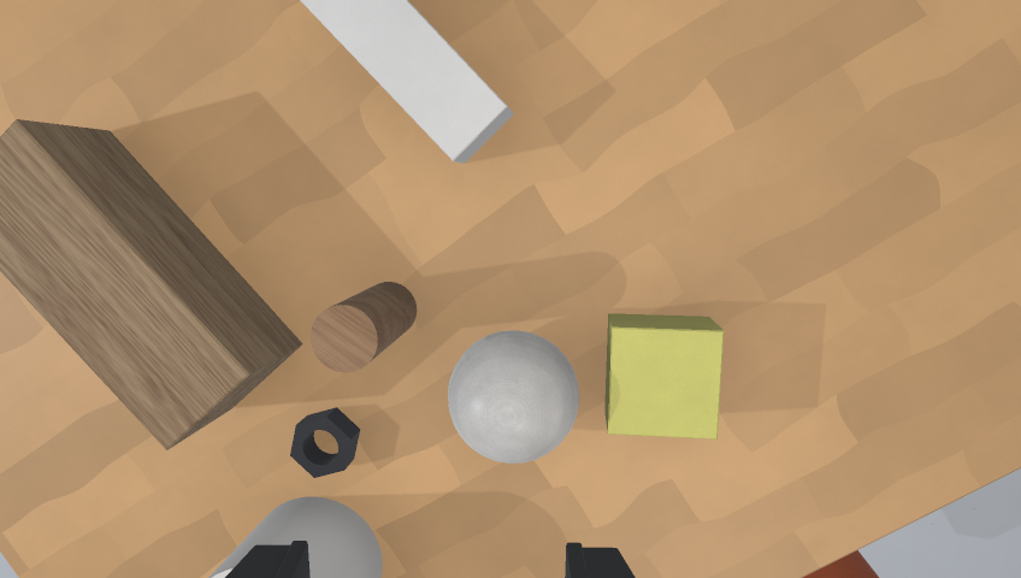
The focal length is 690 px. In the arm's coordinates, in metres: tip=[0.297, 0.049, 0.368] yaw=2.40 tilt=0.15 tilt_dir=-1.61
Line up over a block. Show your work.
Block: pixel (664, 376)
Going straight down, the gripper lands at: (535, 298)
Offset right in the image ~ 0.065 m
Offset up in the image ~ -0.031 m
Image right, in the arm's axes = (cos(yaw), sin(yaw)) = (cos(2.40), sin(2.40)) = (-0.737, 0.675)
Image up, in the arm's axes = (-sin(yaw), cos(yaw)) = (-0.675, -0.737)
Move = offset right * image right + offset up * image up = 0.065 * (-0.737, 0.675) + (-0.031) * (-0.675, -0.737) = (-0.027, 0.067) m
Target = tip + move = (0.297, 0.049) + (-0.027, 0.067) = (0.270, 0.116) m
Distance to move = sqrt((-0.027)**2 + 0.067**2) = 0.072 m
Lined up before the move (within 0.02 m)? 0.072 >= 0.02, so no
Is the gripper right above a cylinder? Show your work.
Cylinder: pixel (363, 326)
Going straight down, the gripper lands at: (535, 298)
Offset right in the image ~ -0.073 m
Offset up in the image ~ -0.003 m
Image right, in the arm's axes = (cos(yaw), sin(yaw)) = (cos(2.40), sin(2.40)) = (-0.737, 0.675)
Image up, in the arm's axes = (-sin(yaw), cos(yaw)) = (-0.675, -0.737)
Move = offset right * image right + offset up * image up = -0.073 * (-0.737, 0.675) + (-0.003) * (-0.675, -0.737) = (0.056, -0.047) m
Target = tip + move = (0.297, 0.049) + (0.056, -0.047) = (0.353, 0.002) m
Distance to move = sqrt(0.056**2 + (-0.047)**2) = 0.073 m
Lined up (within 0.02 m)? 0.073 >= 0.02, so no
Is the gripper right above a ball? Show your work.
Ball: pixel (513, 396)
Going straight down, the gripper lands at: (535, 298)
Offset right in the image ~ -0.007 m
Offset up in the image ~ -0.036 m
Image right, in the arm's axes = (cos(yaw), sin(yaw)) = (cos(2.40), sin(2.40)) = (-0.737, 0.675)
Image up, in the arm's axes = (-sin(yaw), cos(yaw)) = (-0.675, -0.737)
Move = offset right * image right + offset up * image up = -0.007 * (-0.737, 0.675) + (-0.036) * (-0.675, -0.737) = (0.029, 0.022) m
Target = tip + move = (0.297, 0.049) + (0.029, 0.022) = (0.326, 0.071) m
Distance to move = sqrt(0.029**2 + 0.022**2) = 0.036 m
Lined up (within 0.02 m)? 0.036 >= 0.02, so no
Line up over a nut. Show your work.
Nut: pixel (312, 450)
Going straight down, the gripper lands at: (535, 298)
Offset right in the image ~ -0.126 m
Offset up in the image ~ -0.090 m
Image right, in the arm's axes = (cos(yaw), sin(yaw)) = (cos(2.40), sin(2.40)) = (-0.737, 0.675)
Image up, in the arm's axes = (-sin(yaw), cos(yaw)) = (-0.675, -0.737)
Move = offset right * image right + offset up * image up = -0.126 * (-0.737, 0.675) + (-0.090) * (-0.675, -0.737) = (0.154, -0.019) m
Target = tip + move = (0.297, 0.049) + (0.154, -0.019) = (0.451, 0.030) m
Distance to move = sqrt(0.154**2 + (-0.019)**2) = 0.155 m
Lined up before the move (within 0.02 m)? 0.155 >= 0.02, so no
